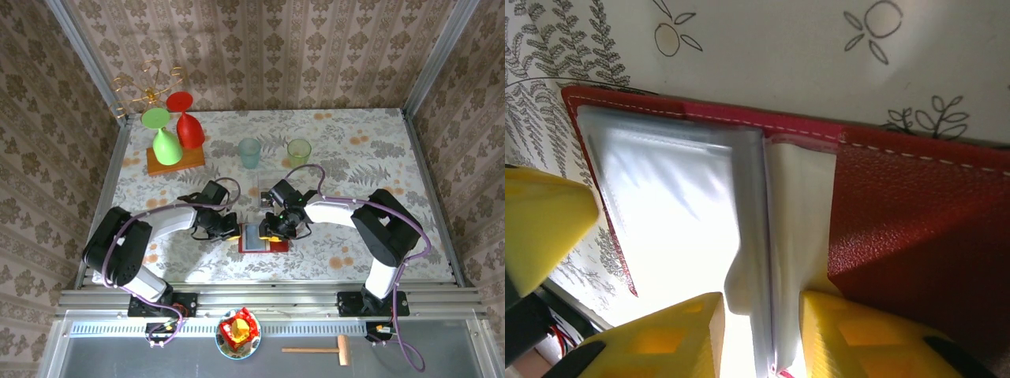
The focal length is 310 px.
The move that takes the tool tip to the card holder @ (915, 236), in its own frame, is 30mm right, 37mm up and 18mm back.
